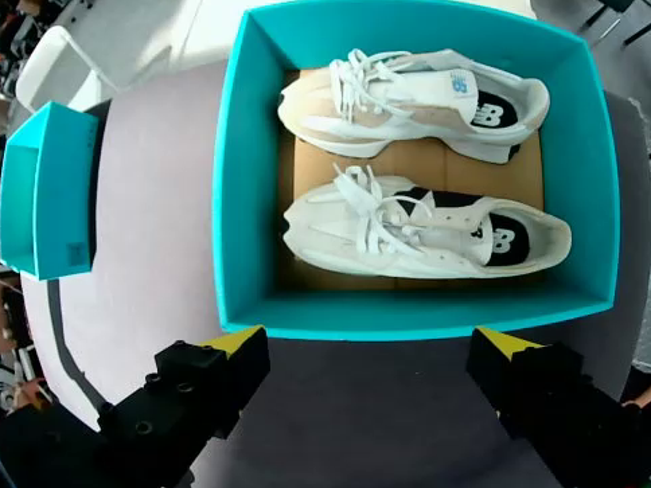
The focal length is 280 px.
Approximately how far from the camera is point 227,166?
21.9cm

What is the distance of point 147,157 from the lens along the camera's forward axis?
378 mm

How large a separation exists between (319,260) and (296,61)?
245 mm

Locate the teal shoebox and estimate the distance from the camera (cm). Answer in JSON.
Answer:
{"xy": [245, 168], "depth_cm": 25.0}

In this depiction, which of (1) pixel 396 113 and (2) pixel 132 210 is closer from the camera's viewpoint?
(1) pixel 396 113

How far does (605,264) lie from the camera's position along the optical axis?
6.98 inches

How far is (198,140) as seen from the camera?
0.362 meters

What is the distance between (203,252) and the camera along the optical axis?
0.370 meters

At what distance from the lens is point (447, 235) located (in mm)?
233

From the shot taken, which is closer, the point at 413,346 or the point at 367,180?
the point at 367,180

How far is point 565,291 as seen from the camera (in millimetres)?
236

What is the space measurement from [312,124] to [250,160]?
72mm

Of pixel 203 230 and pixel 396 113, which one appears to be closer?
pixel 396 113

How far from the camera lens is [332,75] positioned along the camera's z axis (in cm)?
23.4

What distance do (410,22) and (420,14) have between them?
0.016m

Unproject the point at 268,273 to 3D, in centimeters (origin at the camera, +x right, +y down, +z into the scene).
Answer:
(-6.5, 3.3, 31.4)

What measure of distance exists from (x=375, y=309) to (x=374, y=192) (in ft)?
0.350

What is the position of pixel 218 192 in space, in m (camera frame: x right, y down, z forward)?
(-0.086, -0.039, 0.213)
